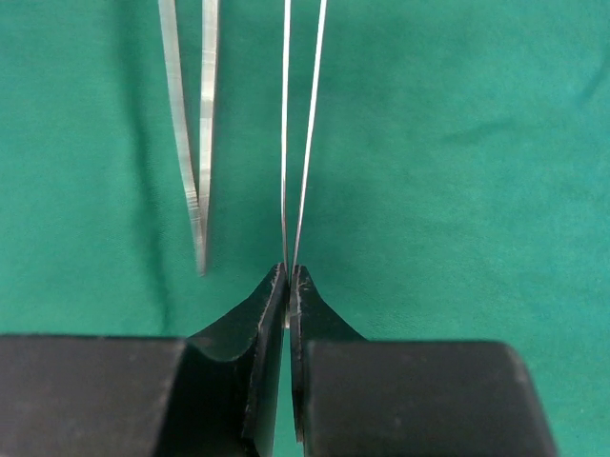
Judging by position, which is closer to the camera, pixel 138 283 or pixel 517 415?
pixel 517 415

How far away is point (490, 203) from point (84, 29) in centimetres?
16.9

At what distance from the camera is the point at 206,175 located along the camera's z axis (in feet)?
0.511

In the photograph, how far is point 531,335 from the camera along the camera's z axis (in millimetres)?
172

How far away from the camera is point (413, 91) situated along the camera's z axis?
0.133 metres

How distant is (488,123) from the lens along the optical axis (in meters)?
0.134

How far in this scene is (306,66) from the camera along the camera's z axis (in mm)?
134

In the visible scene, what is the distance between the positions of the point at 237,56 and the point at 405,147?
7.1cm

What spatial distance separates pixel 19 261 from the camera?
0.636ft

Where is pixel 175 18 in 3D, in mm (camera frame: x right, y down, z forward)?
(-46, -77, 132)

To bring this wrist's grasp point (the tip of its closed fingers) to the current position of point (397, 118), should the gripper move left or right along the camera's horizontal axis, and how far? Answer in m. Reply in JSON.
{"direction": "right", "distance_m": 0.041}

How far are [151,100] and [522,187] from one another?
0.149m

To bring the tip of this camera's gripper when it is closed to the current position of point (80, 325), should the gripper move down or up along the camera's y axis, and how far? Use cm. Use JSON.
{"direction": "down", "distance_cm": 3.5}

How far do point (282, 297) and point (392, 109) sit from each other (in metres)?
0.079

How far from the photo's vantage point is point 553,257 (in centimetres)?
15.3

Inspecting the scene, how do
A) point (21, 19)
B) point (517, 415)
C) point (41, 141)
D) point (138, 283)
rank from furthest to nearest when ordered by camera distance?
point (138, 283) → point (41, 141) → point (21, 19) → point (517, 415)

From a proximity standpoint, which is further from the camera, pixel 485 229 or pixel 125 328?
pixel 125 328

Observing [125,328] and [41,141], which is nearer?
[41,141]

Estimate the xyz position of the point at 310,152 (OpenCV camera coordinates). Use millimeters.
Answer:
(2, -32, 148)

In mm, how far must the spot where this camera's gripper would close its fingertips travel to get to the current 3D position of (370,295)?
46

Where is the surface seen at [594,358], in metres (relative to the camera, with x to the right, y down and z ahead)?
(0.135, 0.058, 0.172)

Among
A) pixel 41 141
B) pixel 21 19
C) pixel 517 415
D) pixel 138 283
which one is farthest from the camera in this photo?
pixel 138 283

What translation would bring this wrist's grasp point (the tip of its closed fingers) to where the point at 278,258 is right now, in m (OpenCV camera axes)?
(-0.006, -0.005, 0.023)

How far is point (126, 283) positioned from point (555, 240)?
0.198 m

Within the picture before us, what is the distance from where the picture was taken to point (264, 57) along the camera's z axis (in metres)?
0.135

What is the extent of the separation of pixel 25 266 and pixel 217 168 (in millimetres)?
126

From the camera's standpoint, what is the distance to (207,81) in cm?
14.0
